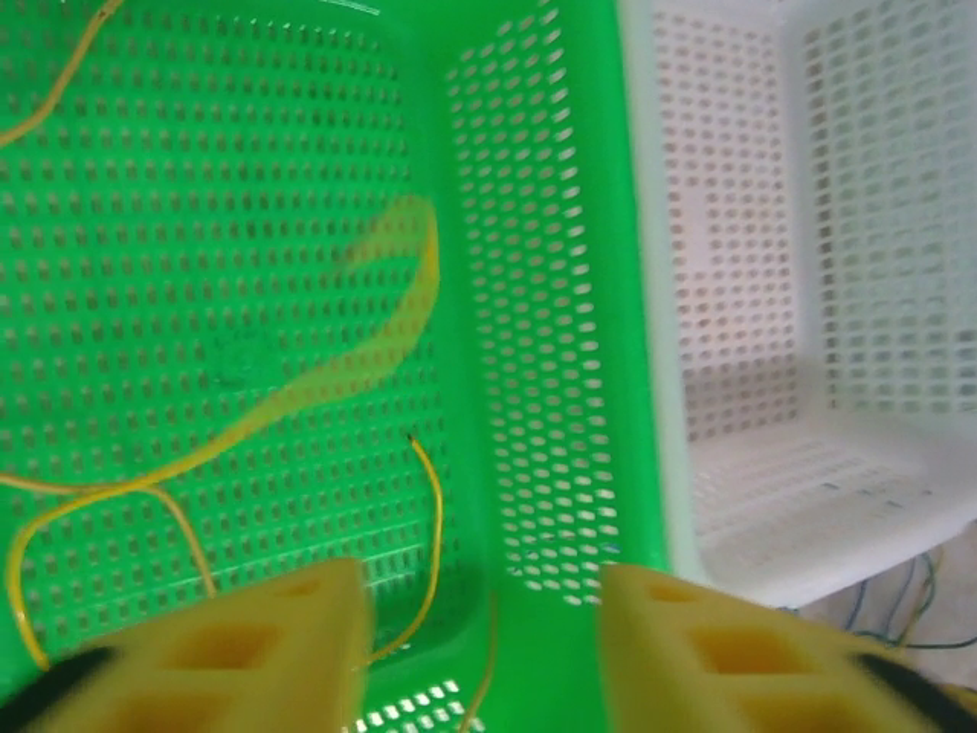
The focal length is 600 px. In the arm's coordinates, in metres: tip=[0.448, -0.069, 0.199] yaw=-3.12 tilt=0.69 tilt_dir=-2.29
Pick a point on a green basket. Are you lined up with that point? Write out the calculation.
Green basket: pixel (535, 306)
Going straight down, the gripper lands at: (276, 465)
Offset right in the picture ≈ 0.092 m
Offset up in the picture ≈ 0.066 m
Picture right, in the arm's axes = (cos(yaw), sin(yaw)) = (cos(-3.12), sin(-3.12)) = (-1.000, -0.022)
Picture up, in the arm's axes = (-sin(yaw), cos(yaw)) = (0.022, -1.000)
Move = offset right · picture right + offset up · picture up = 0.092 · (-1.000, -0.022) + 0.066 · (0.022, -1.000) = (-0.091, -0.068) m
Target = tip + move = (0.448, -0.069) + (-0.091, -0.068) = (0.357, -0.137) m
Distance to move = √((-0.091)² + (-0.068)²) = 0.114 m
Lined up (within 0.02 m)? 0.114 ≥ 0.02, so no
